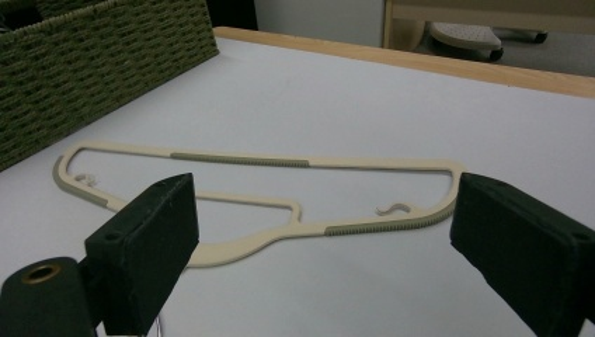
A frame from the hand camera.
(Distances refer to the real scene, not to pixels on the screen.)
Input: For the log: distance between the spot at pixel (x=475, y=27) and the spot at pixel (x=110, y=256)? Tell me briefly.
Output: Just about 78.5 inches.
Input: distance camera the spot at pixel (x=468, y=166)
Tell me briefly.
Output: Depth: 10.2 inches.
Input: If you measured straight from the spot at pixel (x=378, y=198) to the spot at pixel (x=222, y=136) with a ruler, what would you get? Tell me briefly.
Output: The distance is about 7.2 inches.
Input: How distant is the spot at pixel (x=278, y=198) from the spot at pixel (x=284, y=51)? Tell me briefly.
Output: approx 12.5 inches
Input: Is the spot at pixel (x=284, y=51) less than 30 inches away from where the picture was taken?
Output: Yes
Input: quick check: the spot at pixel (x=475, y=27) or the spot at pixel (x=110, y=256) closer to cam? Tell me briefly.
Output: The spot at pixel (x=110, y=256) is the nearer one.
